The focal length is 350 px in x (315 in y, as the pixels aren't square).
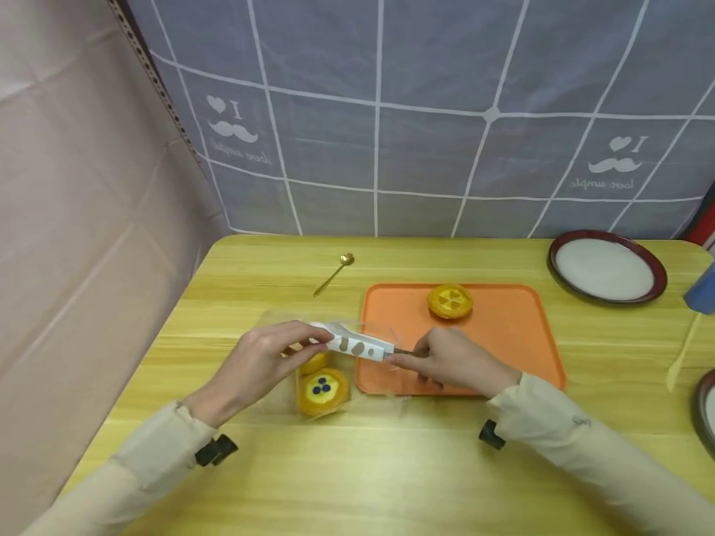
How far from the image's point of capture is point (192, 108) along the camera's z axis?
1.967 ft

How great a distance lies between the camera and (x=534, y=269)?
0.606 m

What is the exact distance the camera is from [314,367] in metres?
0.484

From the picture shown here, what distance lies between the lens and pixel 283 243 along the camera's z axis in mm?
735

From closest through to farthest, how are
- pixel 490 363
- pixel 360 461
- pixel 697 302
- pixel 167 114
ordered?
pixel 490 363 → pixel 360 461 → pixel 697 302 → pixel 167 114

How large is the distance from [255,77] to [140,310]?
1.360 ft

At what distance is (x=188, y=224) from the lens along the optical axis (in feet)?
2.552

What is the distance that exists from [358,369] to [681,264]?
24.35 inches

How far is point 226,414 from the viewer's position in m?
0.361

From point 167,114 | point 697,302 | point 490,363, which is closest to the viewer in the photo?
point 490,363

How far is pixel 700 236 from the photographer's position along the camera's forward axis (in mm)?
630

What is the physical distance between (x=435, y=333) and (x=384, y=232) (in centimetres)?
34.8

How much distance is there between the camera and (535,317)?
0.533 metres

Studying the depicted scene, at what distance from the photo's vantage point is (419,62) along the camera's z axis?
0.420 meters

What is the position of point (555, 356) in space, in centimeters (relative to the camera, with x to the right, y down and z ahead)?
(29.2, 14.6, 48.1)

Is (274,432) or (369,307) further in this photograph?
(369,307)

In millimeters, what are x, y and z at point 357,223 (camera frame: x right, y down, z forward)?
(1, -99, 693)

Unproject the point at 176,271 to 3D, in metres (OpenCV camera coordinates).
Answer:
(-0.327, 0.006, 0.689)

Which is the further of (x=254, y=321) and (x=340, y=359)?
(x=254, y=321)

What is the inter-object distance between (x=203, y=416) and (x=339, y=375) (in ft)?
0.590

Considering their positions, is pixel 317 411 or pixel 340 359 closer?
pixel 317 411

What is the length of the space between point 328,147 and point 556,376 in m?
0.511

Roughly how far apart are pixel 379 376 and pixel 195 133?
55.2 centimetres
